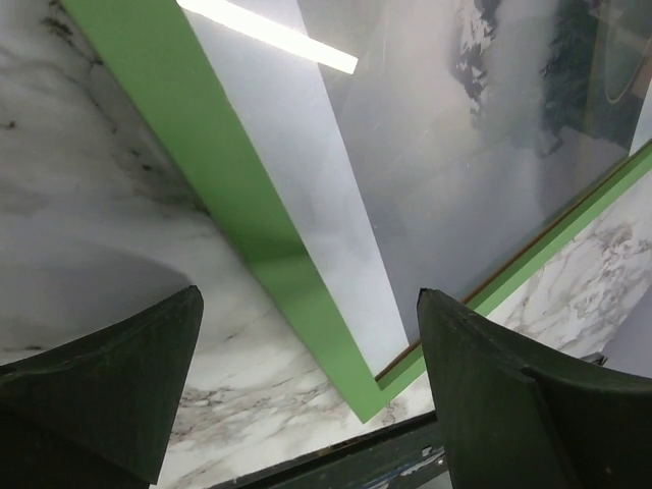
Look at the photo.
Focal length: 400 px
depth of the point at (x=585, y=275)
Measure in inches. Round it. Leave out the unit.
17

what is distance of the point at (x=112, y=165) to the camera
Measure in inches. Round it. Leave out the unit.
4

What's the distance from my viewpoint to the point at (x=599, y=334) in inches? Round it. Leave out the unit.
25

From the camera's viewpoint, is the point at (x=430, y=163) closer in than the point at (x=253, y=127)?
no

Out of the point at (x=168, y=286) and the point at (x=556, y=266), which is closer in?
point at (x=168, y=286)

